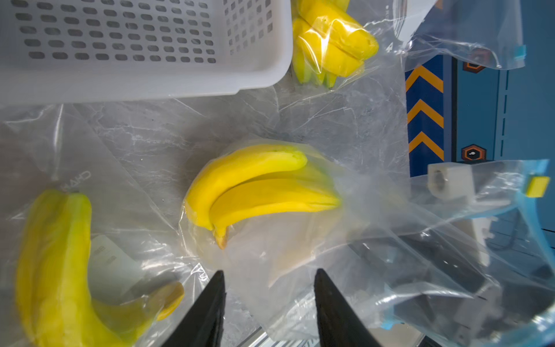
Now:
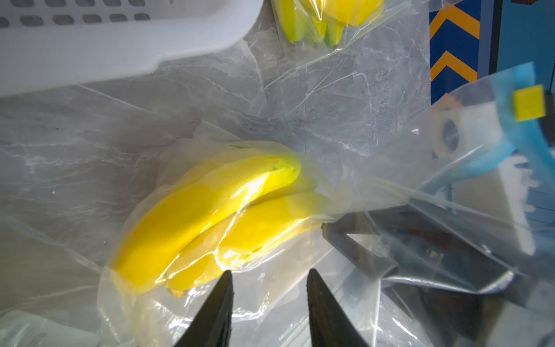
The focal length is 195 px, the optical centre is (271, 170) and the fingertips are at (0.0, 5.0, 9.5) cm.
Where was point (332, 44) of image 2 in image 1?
[328, 87]
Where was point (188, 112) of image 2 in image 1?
[228, 120]
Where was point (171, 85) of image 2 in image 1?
[220, 101]
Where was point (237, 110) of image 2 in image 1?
[260, 123]
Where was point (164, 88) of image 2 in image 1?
[216, 103]
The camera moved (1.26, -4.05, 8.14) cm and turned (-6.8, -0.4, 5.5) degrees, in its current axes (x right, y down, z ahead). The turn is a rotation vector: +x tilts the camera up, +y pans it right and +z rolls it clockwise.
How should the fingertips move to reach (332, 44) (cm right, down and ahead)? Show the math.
Same point in image 1: (328, 87)
Lens distortion: small
Corrected for the turn = (328, 87) rotated by (6.8, 0.4, -5.5) degrees = (323, 52)
Parallax in x = 323 - 332 = -9 px, too small to triangulate
Depth ~ 22.1 cm
Right of the camera ~ 7.0 cm
Down from the camera ~ -13.4 cm
Offset = (right, down, depth) - fingertips = (7.0, -13.4, 22.1) - (0.0, 5.0, 9.5) = (7.0, -18.4, 12.6) cm
Between the fingers? no
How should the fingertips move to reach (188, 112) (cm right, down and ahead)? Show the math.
Same point in image 1: (228, 120)
Lens distortion: small
Corrected for the turn = (228, 120) rotated by (6.8, 0.4, -5.5) degrees = (222, 99)
Parallax in x = 222 - 188 = 34 px
Pixels from centre = 222 - 271 = -49 px
Depth = (focal length * move right - pixels from centre * move ahead) / parallax = (195 * 1.26 - (-49) * 8.14) / 34 = (245.7 - (-398.86)) / 34 = 644.56 / 34 = 19.0 cm
Right of the camera ~ -8.2 cm
Down from the camera ~ -5.2 cm
Offset = (right, down, depth) - fingertips = (-8.2, -5.2, 19.0) - (0.0, 5.0, 9.5) = (-8.2, -10.2, 9.5) cm
Between the fingers? no
